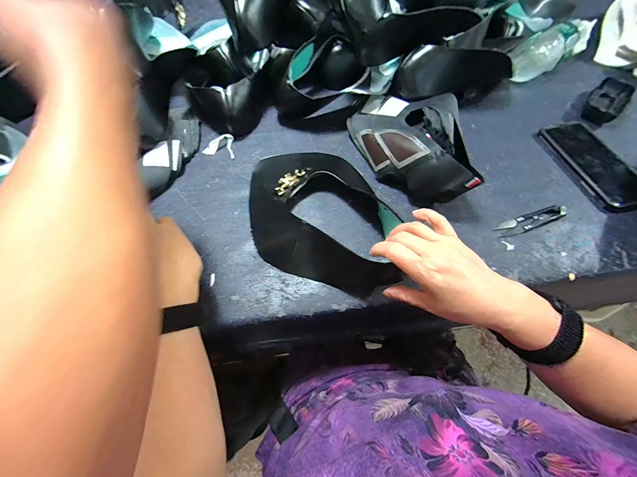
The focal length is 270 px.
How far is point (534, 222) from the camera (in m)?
0.36
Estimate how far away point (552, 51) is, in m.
0.50
